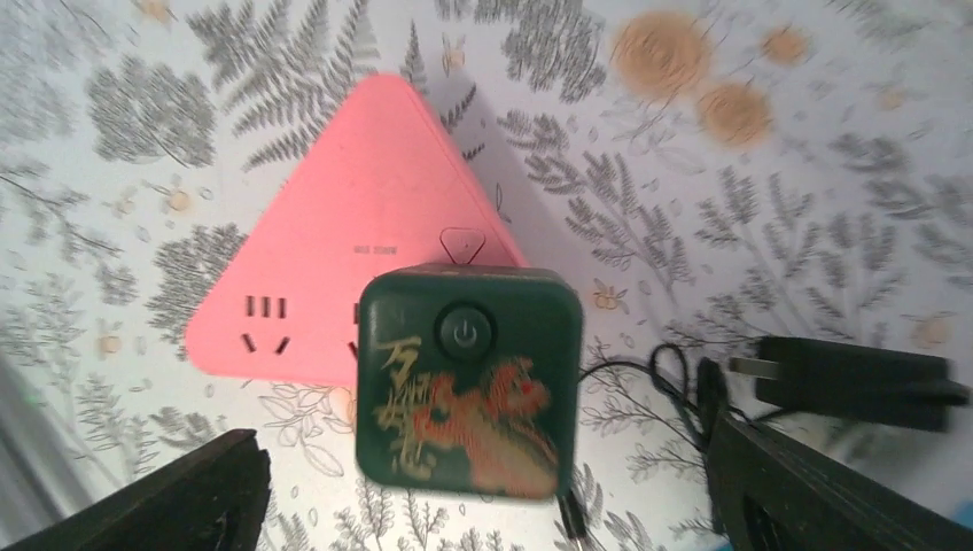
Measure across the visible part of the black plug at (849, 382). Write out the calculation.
Physical size ≈ 2.5 cm
Edges: (845, 418), (855, 346)
Size in pixels = sqrt((855 - 845)^2 + (418 - 346)^2) = 73 px
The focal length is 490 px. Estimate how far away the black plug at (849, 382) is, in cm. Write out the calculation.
Depth = focal length * physical size / size in pixels = 490 * 2.5 / 73 = 16.8 cm
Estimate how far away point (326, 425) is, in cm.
21.2
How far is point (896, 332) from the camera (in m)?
0.199
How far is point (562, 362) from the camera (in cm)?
11.8
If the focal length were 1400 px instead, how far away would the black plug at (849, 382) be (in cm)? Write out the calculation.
Depth = focal length * physical size / size in pixels = 1400 * 2.5 / 73 = 47.9 cm
